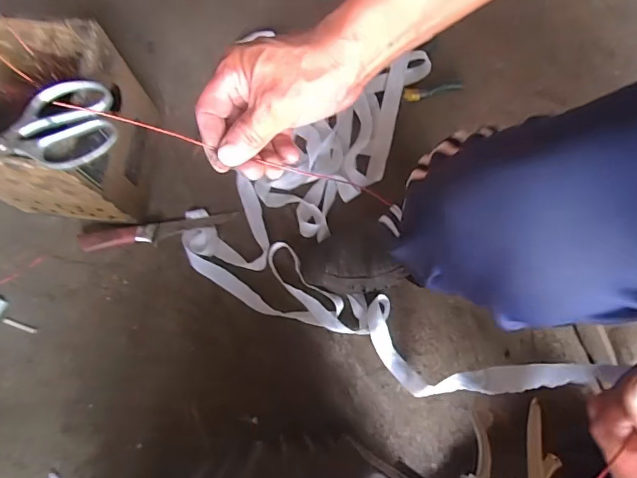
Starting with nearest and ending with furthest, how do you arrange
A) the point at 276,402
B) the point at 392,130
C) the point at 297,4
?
the point at 276,402 < the point at 392,130 < the point at 297,4

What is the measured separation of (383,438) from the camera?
66.8 cm

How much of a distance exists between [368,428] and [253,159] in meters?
0.471

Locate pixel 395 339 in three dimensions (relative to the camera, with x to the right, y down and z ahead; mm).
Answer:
(112, 147, 709)

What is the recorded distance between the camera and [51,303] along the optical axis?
70.4 cm

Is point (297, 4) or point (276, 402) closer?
point (276, 402)

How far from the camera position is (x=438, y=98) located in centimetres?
78.7

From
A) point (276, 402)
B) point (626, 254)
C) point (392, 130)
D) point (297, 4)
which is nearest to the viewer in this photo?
point (626, 254)

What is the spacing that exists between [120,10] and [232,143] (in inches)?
28.02

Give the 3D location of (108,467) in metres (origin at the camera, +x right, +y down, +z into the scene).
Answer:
(-0.290, 0.316, 0.647)

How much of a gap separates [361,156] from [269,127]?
1.449ft

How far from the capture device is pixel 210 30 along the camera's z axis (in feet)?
2.646

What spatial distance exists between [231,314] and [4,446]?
0.365 m

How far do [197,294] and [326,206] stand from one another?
238mm

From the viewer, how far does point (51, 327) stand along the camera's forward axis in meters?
0.698

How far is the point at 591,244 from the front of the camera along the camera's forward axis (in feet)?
0.789

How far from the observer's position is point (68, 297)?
706 mm

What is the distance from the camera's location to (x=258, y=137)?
1.067ft

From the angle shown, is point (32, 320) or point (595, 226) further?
point (32, 320)

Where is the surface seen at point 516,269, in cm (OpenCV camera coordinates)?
(10.0, 1.5, 24.7)

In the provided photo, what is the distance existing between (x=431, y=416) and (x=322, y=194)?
35.6 centimetres

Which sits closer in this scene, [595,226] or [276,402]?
[595,226]

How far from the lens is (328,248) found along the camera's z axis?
0.713 meters
